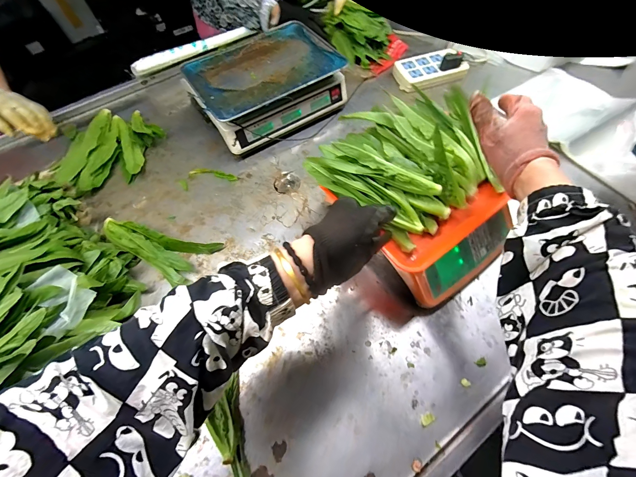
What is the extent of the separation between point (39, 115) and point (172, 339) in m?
0.63

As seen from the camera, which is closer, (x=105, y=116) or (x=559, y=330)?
(x=559, y=330)

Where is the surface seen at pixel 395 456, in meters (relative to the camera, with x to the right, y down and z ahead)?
(0.108, 0.303, 0.400)

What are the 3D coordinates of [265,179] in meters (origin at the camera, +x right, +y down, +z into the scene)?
(-0.116, -0.131, 0.638)

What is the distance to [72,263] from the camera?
0.45 m

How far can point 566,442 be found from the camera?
18.9 centimetres

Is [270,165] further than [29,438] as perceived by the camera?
Yes

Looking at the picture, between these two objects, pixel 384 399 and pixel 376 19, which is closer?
pixel 384 399

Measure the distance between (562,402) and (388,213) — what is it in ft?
0.68

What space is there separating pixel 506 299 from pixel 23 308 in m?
0.59

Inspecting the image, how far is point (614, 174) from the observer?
55.2 centimetres

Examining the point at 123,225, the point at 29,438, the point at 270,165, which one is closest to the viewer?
the point at 29,438

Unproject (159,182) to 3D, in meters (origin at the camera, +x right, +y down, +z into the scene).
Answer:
(-0.352, -0.125, 0.637)

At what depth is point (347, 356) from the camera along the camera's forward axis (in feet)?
1.52

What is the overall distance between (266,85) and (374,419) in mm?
671

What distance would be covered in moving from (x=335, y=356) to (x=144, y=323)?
1.016 ft

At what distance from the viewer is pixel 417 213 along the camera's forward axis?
404 millimetres

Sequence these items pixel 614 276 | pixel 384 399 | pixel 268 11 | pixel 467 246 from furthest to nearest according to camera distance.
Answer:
pixel 268 11, pixel 467 246, pixel 384 399, pixel 614 276

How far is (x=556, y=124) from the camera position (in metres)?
0.65

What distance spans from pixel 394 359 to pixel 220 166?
537 mm

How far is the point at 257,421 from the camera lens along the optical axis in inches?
16.62

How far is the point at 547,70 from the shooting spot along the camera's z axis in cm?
76.5

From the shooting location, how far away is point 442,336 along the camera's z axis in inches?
18.87
